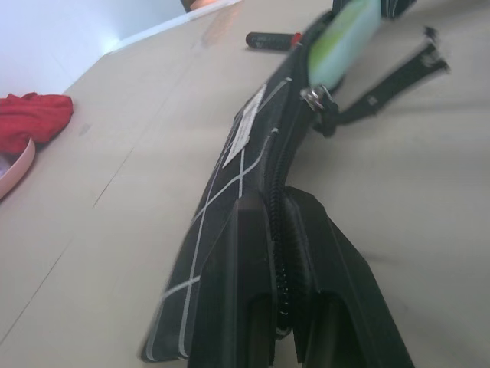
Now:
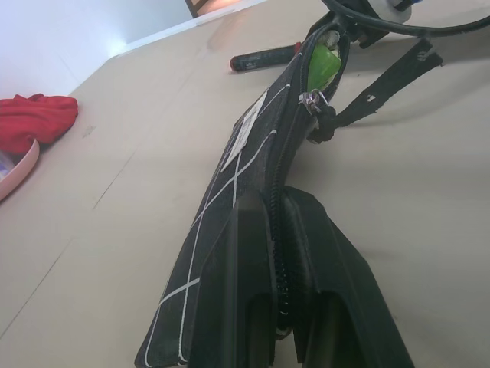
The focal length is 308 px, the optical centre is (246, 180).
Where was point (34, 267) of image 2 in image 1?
[34, 267]
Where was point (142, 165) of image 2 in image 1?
[140, 162]
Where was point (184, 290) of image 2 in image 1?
[187, 287]
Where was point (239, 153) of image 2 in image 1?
[241, 150]
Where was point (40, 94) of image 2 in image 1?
[34, 93]
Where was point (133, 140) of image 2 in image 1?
[130, 137]
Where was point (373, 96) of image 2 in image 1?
moved
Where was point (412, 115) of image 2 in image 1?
[411, 105]
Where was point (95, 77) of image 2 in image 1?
[89, 74]
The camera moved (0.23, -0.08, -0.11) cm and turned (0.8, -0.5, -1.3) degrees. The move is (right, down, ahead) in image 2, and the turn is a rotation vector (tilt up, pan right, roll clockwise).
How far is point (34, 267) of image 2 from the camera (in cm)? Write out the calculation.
Same point in image 1: (34, 267)
Lens distortion: small
With the camera's turn undone = (34, 267) rotated by (-0.8, 0.5, 1.3) degrees = (35, 266)
Disparity in x = 35 - 34 = 1 px, too small to triangulate
Estimated depth ≈ 26.6 cm
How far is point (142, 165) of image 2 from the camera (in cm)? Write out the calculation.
Same point in image 1: (140, 162)
Lens distortion: small
With the camera's turn undone = (140, 162) rotated by (-0.8, 0.5, 1.3) degrees = (143, 164)
Disparity in x = 143 - 142 = 1 px, too small to triangulate
Estimated depth ≈ 32.1 cm
